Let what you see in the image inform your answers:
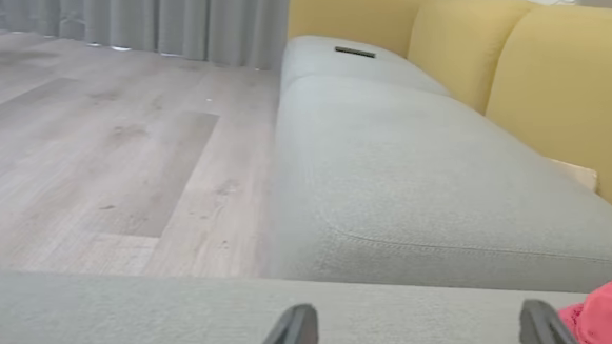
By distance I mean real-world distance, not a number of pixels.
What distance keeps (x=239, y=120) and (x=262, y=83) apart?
906 millimetres

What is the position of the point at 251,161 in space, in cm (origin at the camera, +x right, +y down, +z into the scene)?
(-17.8, -2.9, 188.6)

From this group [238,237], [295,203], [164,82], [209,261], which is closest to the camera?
[295,203]

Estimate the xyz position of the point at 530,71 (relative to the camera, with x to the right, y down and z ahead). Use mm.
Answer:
(597, -277, 1363)

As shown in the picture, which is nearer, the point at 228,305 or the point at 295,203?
the point at 228,305

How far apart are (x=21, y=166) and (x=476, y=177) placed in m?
1.293

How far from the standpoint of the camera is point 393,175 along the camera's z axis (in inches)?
29.05

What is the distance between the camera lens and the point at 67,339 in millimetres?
319

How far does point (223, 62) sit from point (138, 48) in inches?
20.28

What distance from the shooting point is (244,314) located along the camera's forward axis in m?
0.360

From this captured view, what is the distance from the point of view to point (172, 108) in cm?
239.9

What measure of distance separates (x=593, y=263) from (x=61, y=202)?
1222 mm

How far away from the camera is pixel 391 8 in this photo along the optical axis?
277.2cm

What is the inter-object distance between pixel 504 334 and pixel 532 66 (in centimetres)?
117.4

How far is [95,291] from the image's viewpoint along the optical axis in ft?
1.256

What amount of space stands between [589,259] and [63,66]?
279.0cm

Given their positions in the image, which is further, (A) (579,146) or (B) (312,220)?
(A) (579,146)

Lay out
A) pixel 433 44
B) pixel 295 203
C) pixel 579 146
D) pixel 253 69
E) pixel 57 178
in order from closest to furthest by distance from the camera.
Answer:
pixel 295 203 → pixel 579 146 → pixel 57 178 → pixel 433 44 → pixel 253 69

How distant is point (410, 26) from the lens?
9.102ft

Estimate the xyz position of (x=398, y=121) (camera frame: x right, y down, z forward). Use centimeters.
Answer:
(18.4, -10.0, 104.0)

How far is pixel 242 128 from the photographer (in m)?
2.274

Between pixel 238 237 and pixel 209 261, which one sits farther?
pixel 238 237

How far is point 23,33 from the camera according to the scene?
11.968 feet
